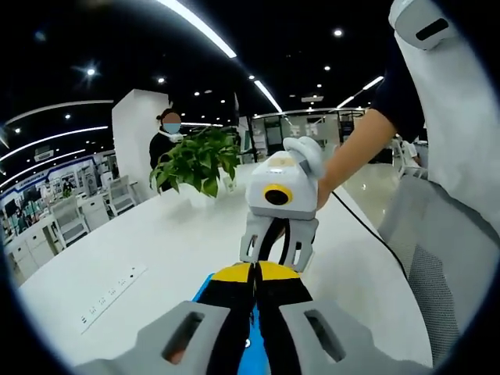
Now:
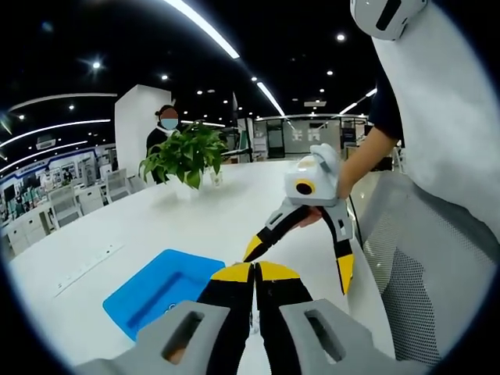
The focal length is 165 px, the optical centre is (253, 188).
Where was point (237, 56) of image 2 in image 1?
[234, 55]
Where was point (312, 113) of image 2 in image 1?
[310, 108]
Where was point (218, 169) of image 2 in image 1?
[233, 175]
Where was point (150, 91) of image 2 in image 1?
[147, 95]
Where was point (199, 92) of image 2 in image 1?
[196, 93]
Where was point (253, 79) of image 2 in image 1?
[250, 77]
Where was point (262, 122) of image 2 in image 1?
[259, 119]
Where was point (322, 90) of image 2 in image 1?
[319, 85]
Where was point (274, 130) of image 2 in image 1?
[272, 127]
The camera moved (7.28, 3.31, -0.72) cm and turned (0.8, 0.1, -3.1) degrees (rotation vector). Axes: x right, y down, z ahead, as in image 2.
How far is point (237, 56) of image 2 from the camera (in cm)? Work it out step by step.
In image 1: (234, 55)
Lens distortion: too large to triangulate
Depth: about 211.4 cm
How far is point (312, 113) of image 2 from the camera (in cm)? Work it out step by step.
In image 1: (310, 108)
Lens distortion: too large to triangulate
Depth: about 511.4 cm
